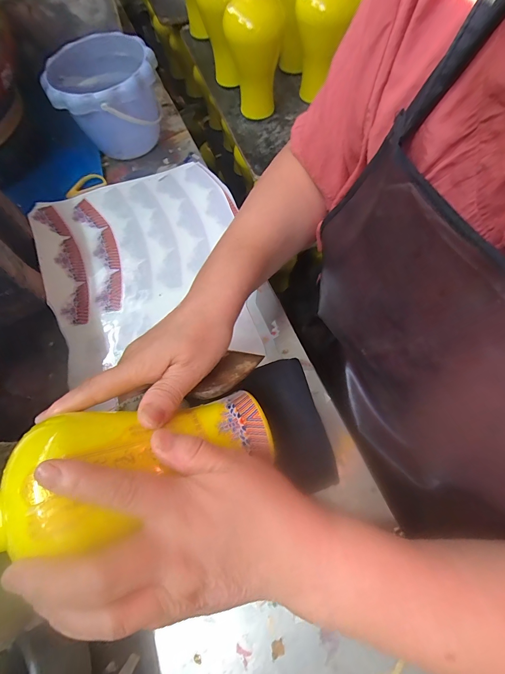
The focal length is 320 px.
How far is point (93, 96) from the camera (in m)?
0.426
